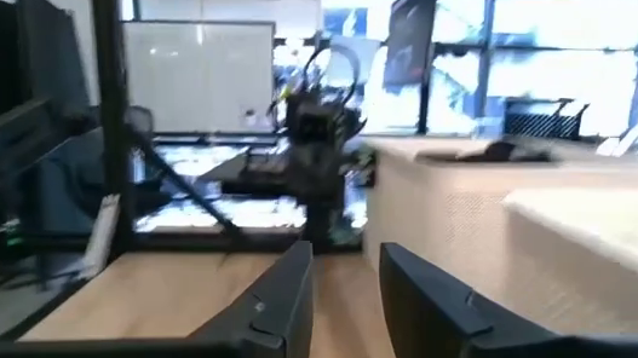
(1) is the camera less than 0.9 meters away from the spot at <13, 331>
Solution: yes
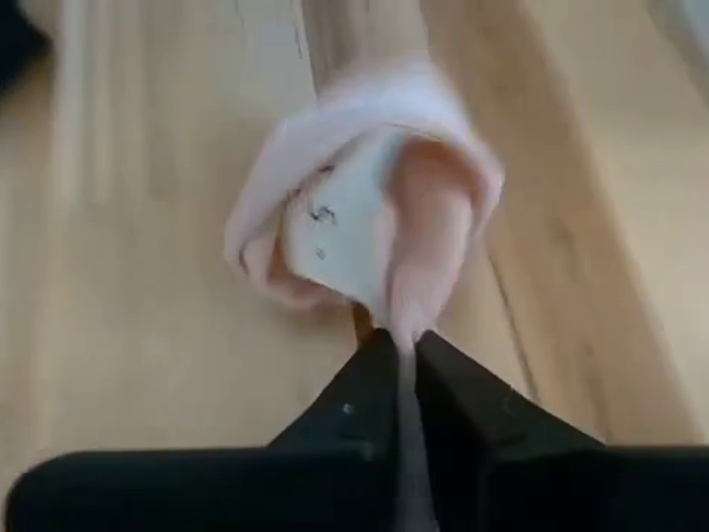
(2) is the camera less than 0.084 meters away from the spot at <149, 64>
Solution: no
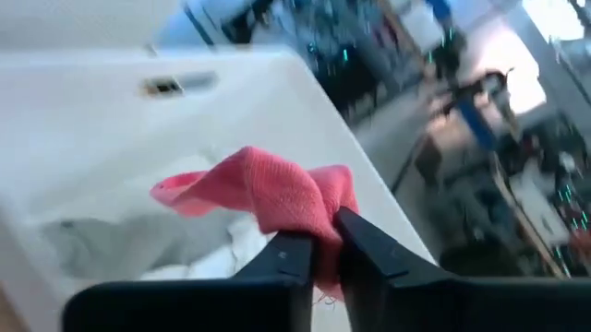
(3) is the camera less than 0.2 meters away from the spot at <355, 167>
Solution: no
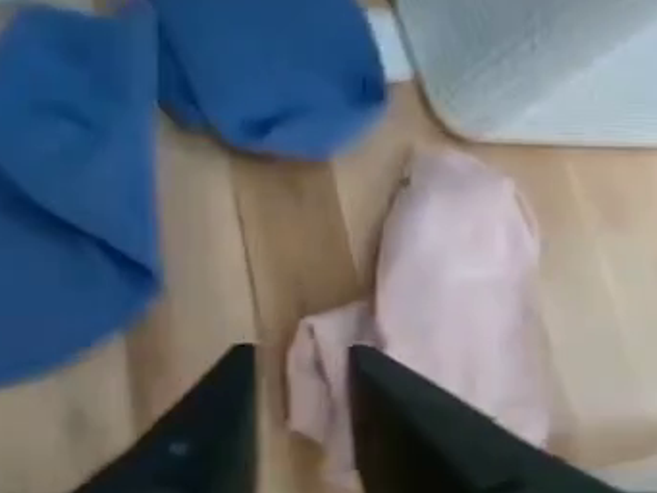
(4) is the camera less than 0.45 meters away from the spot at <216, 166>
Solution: yes
